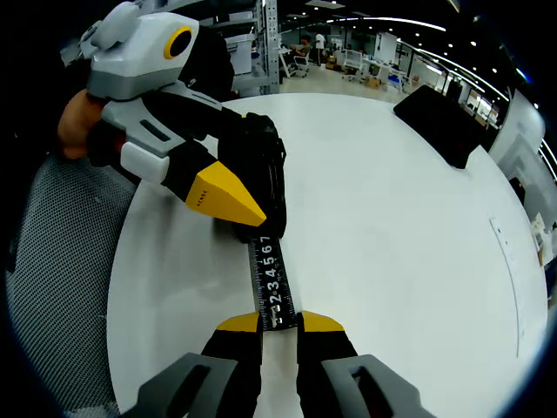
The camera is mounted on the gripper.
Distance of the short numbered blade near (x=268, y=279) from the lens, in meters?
0.133 m.

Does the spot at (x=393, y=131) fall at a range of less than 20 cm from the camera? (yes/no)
No.

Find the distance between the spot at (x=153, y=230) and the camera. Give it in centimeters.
17.9 cm.

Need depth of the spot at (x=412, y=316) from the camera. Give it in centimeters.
11.8 cm.

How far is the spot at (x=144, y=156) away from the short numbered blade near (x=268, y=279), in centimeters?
11.8 cm.

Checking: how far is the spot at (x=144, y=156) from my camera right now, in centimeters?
7.8 cm.

